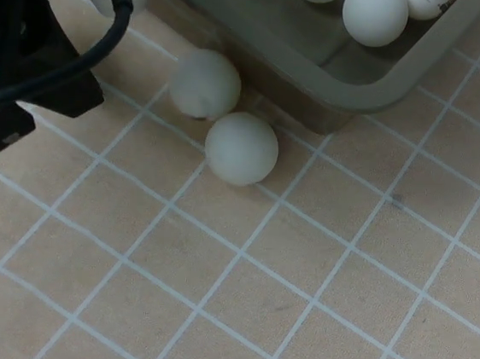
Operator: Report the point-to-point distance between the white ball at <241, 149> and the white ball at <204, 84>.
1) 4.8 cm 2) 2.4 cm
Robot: 1
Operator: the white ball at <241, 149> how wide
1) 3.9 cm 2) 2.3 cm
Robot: 1
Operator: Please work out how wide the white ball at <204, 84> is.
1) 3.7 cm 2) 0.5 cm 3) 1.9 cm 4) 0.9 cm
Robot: 1
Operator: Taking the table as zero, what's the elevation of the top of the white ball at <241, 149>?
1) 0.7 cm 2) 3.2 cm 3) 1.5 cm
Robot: 2
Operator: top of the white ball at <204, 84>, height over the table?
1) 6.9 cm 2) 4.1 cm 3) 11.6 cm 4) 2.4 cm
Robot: 4
